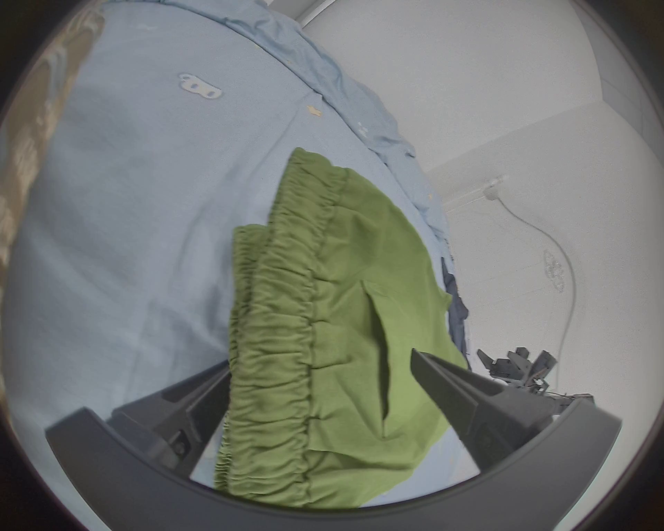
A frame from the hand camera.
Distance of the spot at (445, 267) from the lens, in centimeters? 61.0
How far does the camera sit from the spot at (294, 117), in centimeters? 18.6
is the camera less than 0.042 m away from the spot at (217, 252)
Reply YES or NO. NO
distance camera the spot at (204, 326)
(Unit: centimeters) 7.0
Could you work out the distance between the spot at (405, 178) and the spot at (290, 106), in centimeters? 41.0
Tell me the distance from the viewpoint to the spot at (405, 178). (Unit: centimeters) 48.5
